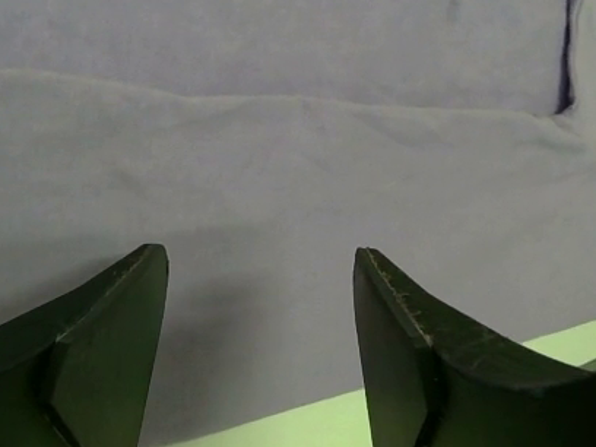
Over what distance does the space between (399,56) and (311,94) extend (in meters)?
0.044

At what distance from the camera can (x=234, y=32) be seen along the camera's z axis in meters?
0.175

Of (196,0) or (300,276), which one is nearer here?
(196,0)

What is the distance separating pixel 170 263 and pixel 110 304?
0.248 ft

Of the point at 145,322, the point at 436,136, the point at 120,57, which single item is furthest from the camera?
the point at 436,136

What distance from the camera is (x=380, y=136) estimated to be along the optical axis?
21.9cm

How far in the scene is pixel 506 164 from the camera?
26.8 centimetres

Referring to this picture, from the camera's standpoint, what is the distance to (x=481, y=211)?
26.3 centimetres

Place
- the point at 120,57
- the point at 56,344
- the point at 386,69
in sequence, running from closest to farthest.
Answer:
the point at 56,344, the point at 120,57, the point at 386,69

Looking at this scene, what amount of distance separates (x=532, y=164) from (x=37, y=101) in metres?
0.226

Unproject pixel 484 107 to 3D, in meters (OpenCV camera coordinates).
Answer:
(0.082, -0.051, 0.252)

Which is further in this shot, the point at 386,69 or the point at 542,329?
the point at 542,329

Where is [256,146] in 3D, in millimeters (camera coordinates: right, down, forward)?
(-14, -25, 187)

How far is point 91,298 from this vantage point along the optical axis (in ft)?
0.343

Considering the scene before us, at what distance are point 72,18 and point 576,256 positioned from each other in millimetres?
282

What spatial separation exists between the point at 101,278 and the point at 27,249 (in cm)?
4.8

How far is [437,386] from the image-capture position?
0.071 m

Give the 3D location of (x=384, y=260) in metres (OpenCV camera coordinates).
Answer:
(0.020, 0.008, 0.133)

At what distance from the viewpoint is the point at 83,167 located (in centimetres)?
15.6

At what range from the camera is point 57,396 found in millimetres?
79

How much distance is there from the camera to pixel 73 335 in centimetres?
8.7

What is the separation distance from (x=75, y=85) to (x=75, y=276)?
0.175 ft

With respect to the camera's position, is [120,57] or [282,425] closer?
[120,57]
